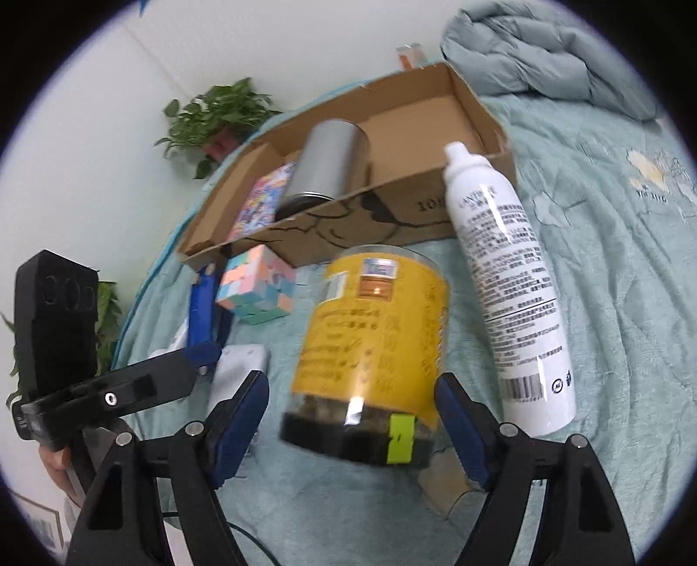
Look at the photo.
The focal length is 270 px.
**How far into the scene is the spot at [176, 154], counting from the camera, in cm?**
73.2 cm.

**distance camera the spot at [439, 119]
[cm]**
31.0 cm.

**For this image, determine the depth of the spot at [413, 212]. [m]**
0.185 m.

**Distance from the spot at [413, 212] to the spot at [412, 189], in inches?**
0.9 in.

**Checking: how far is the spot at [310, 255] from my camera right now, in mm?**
250 mm.

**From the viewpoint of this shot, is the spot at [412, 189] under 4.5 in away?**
No.

